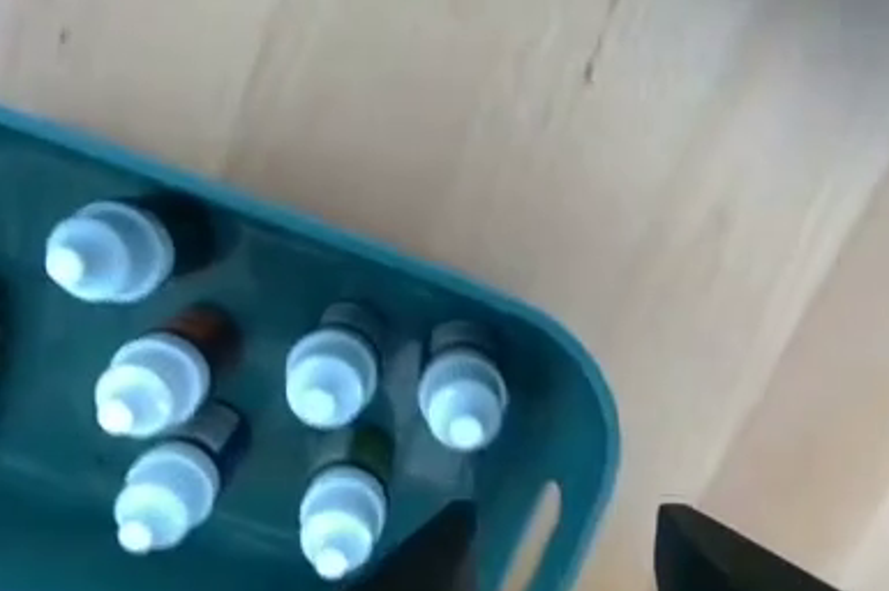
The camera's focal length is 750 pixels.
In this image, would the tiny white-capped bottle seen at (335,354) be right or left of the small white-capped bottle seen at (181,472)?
right
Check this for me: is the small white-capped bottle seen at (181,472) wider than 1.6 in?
no
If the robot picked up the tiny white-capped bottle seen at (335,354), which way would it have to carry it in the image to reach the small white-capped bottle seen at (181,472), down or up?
down
